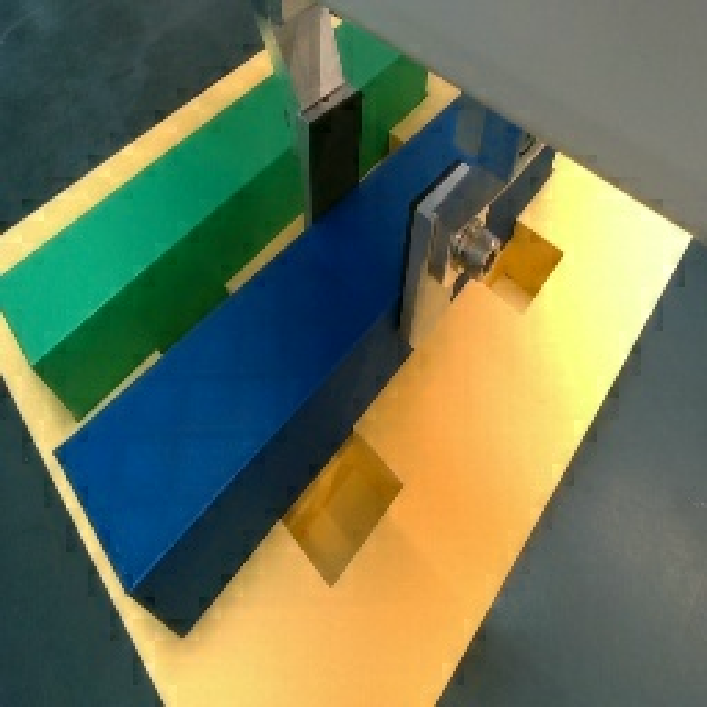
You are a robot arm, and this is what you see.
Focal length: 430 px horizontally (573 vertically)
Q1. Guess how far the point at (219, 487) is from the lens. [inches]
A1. about 4.0 in

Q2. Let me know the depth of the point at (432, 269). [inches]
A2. about 4.4 in

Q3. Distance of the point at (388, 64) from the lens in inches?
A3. about 7.7 in

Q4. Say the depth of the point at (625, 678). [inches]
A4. about 6.2 in

